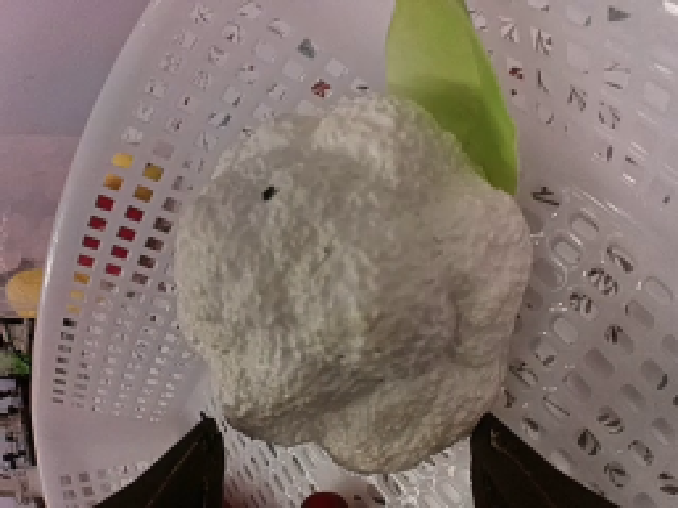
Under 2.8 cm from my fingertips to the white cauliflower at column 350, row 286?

No.

